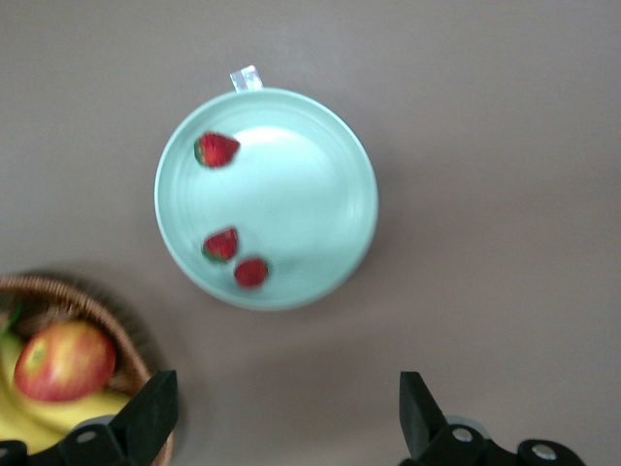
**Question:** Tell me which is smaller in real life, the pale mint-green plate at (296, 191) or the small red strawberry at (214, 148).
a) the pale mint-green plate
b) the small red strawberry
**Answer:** b) the small red strawberry

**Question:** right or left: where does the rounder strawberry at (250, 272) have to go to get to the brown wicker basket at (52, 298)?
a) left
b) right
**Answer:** a) left

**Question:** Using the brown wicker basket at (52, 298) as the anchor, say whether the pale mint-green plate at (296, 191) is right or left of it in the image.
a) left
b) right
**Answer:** b) right

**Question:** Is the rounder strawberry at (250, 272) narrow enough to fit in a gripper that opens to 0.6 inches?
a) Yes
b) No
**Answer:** b) No

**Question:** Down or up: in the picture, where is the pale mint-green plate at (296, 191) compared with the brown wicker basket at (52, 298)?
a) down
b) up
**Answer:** b) up

